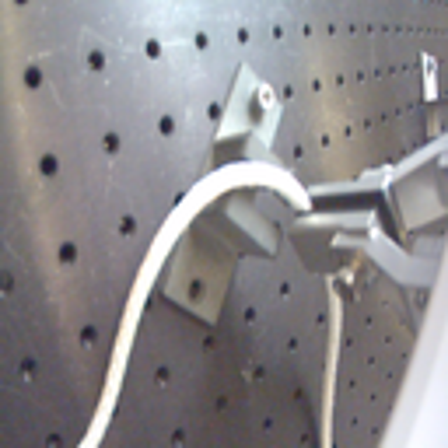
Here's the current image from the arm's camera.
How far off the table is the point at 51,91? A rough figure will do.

Approximately 0 in

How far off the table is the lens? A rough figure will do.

Approximately 5 in

